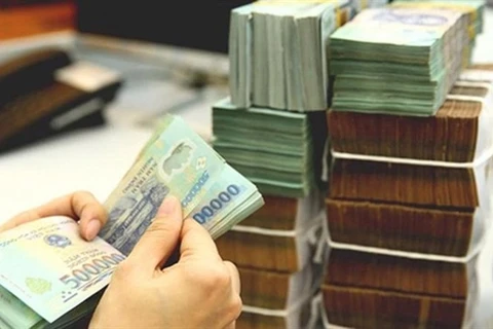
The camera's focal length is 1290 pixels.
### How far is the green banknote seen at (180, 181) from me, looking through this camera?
It's roughly 83.4 centimeters from the lens.

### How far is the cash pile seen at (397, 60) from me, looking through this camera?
It's roughly 85.1 centimeters from the lens.

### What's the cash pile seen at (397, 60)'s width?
It measures about 7.4 centimeters.

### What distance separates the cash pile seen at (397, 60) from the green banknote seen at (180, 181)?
16.5 centimeters or so.

